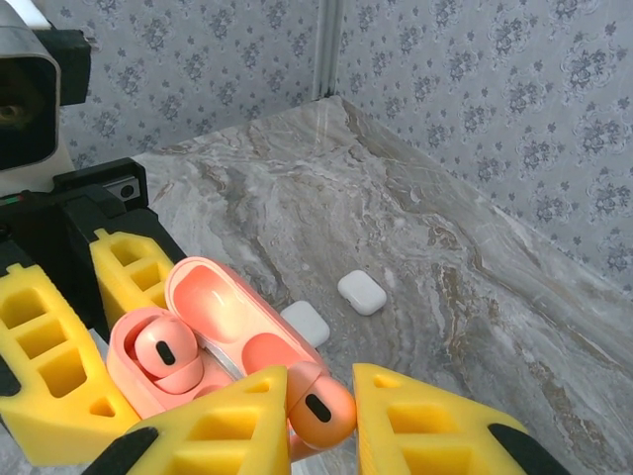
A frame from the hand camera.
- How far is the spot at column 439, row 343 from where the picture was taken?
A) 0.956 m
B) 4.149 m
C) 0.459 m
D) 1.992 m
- C
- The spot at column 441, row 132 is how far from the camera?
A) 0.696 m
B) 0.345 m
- A
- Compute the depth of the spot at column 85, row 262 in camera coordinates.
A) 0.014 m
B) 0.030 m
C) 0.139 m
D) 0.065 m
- C
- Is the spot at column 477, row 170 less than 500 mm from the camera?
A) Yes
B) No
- B
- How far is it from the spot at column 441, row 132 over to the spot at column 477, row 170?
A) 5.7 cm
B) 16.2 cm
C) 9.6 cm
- C
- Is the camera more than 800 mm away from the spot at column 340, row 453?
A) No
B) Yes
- A
